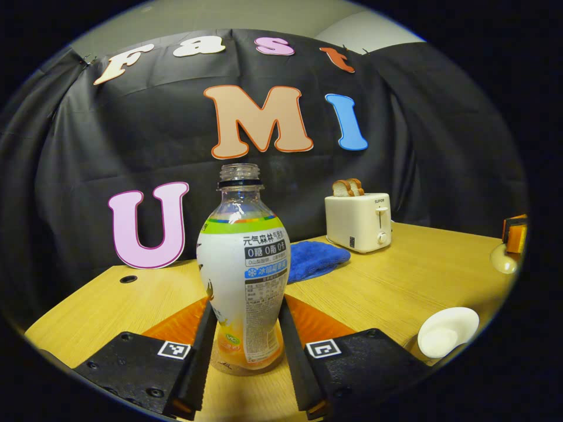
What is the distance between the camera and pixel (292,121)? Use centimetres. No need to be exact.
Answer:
59 cm
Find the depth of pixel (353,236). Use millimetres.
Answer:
458 mm
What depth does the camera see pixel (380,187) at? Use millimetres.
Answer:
697 mm
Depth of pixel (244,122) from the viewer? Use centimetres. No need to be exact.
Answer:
53 cm
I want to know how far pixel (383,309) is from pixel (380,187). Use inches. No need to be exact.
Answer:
24 in
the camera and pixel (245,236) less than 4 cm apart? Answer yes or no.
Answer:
No
